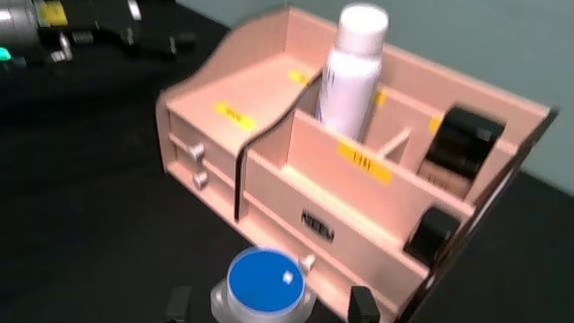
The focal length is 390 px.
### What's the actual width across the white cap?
1.3 inches

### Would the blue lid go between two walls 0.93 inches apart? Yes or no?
no

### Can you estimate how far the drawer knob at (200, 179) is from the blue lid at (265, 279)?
5.7 inches

